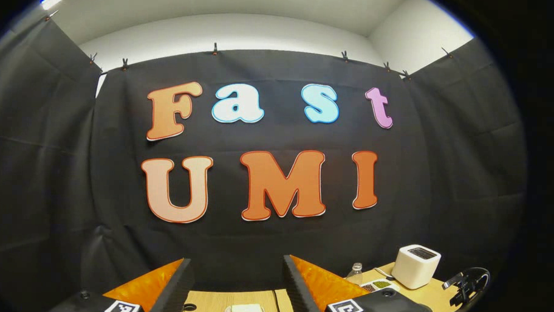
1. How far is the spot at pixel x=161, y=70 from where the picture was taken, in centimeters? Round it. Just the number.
72
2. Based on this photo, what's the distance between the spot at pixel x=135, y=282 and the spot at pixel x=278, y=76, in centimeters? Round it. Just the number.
90
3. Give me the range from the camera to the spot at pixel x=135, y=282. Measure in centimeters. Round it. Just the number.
7
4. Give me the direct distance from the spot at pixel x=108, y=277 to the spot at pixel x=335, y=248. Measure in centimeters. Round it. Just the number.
97
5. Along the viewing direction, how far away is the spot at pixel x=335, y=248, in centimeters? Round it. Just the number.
69
